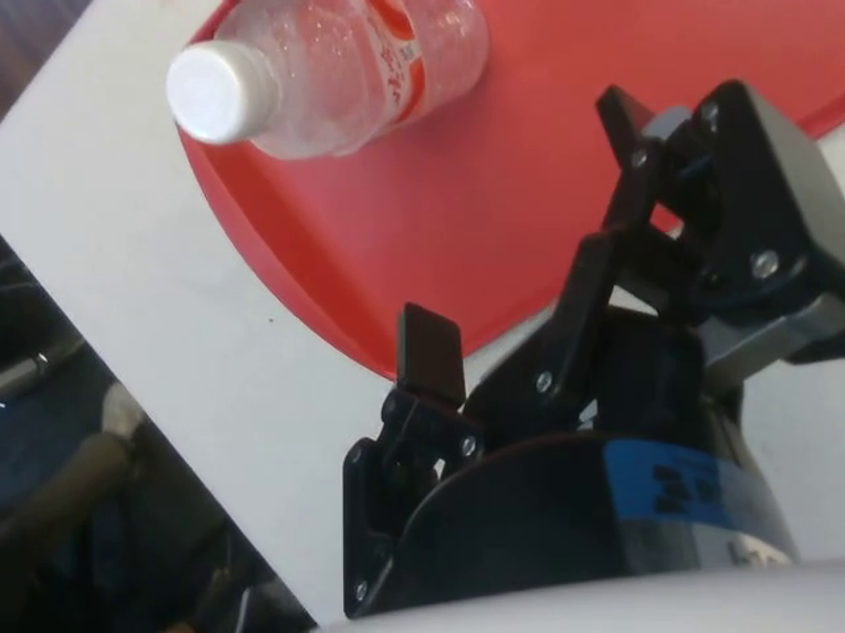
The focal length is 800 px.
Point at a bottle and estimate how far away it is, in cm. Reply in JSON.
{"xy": [304, 78], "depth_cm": 28.5}
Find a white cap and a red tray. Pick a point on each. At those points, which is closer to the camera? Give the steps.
White cap: at (225, 91), depth: about 25.9 cm
Red tray: at (458, 216), depth: about 49.5 cm
Comparison: 25.9 < 49.5
Answer: white cap
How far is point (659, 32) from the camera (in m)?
0.415
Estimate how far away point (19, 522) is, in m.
1.595
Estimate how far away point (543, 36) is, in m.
0.437
